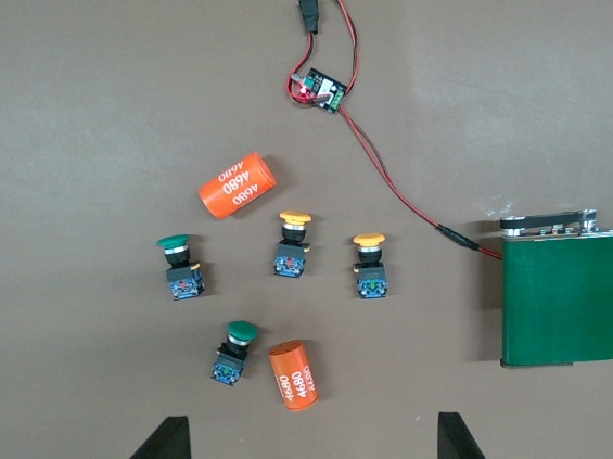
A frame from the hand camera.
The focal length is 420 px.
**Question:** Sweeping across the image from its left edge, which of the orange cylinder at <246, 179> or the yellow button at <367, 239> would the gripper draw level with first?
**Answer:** The orange cylinder

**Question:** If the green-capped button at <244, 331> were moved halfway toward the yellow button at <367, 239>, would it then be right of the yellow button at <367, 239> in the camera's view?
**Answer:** No

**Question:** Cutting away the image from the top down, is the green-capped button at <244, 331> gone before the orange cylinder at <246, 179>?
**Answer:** No

